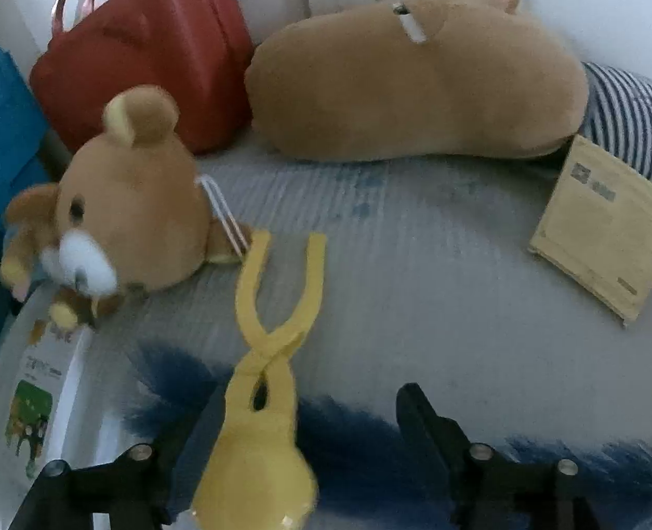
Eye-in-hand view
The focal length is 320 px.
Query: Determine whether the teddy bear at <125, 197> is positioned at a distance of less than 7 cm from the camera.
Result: no
